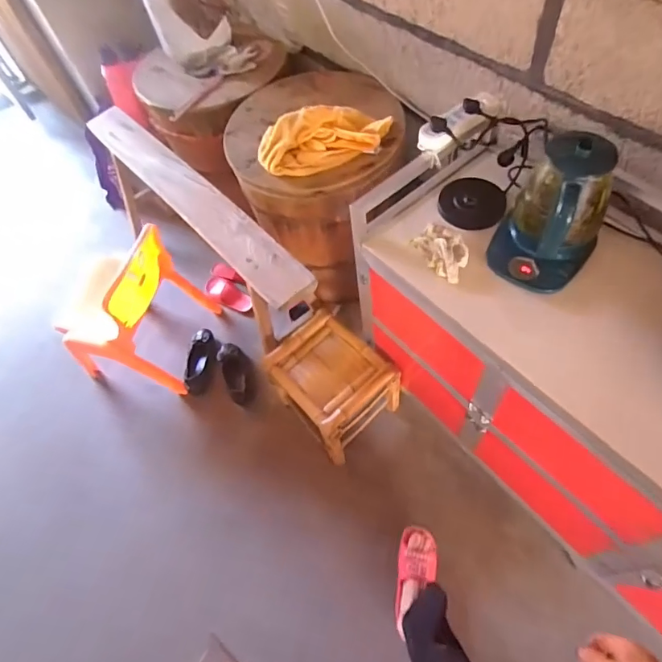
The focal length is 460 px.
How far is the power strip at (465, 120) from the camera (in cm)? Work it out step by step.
Edges: (418, 149), (498, 97)
Real span ≈ 20.3 cm
Span in pixels = √((498 − 418)² + (149 − 97)²) = 95 px
Depth = focal length × real span ÷ span in pixels = 460 × 20.3 ÷ 95 = 98.3 cm
